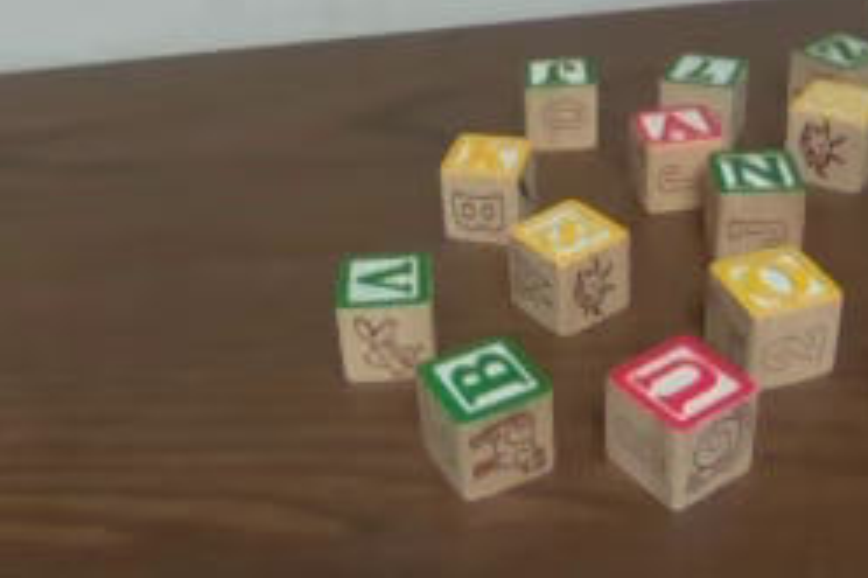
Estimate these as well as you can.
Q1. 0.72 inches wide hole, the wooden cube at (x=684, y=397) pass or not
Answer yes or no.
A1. No

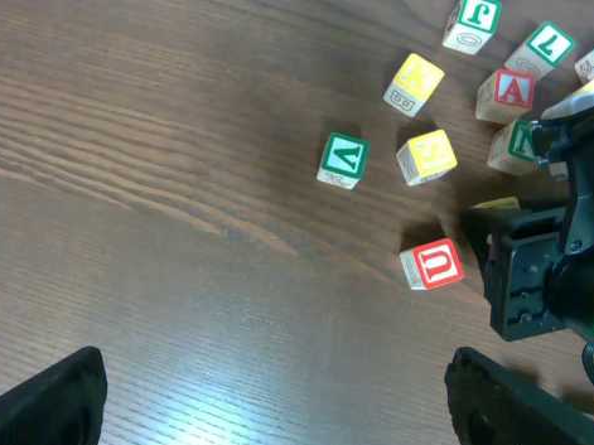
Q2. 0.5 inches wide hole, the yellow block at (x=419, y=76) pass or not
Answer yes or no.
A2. No

